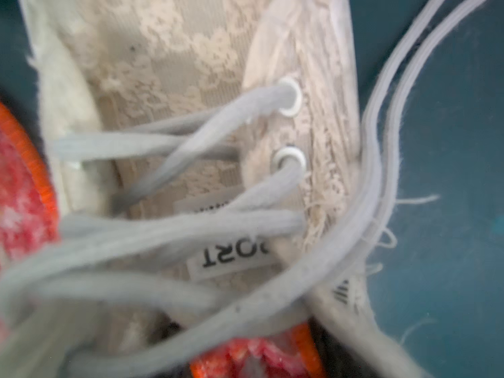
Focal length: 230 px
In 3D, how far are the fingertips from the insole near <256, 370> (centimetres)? 1.7
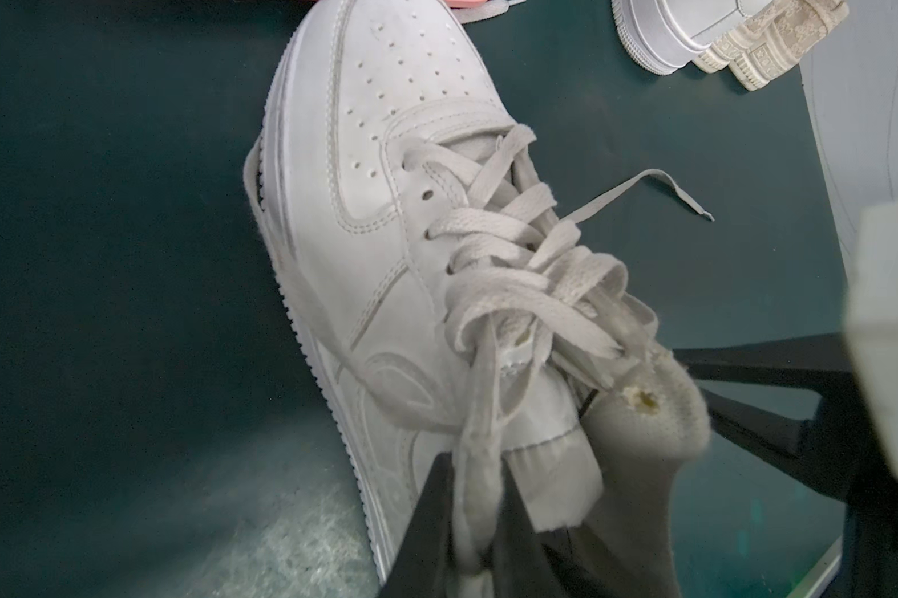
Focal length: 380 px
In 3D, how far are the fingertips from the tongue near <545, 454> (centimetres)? 2.0
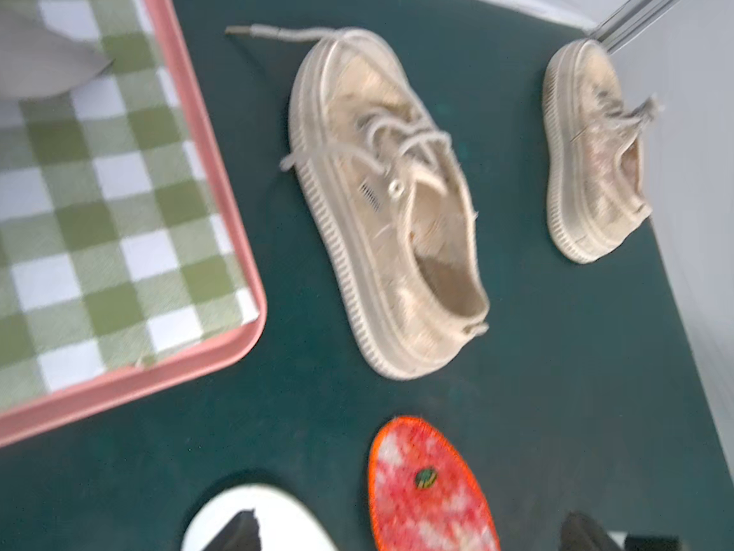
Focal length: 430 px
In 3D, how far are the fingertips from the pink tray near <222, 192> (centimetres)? 24.5
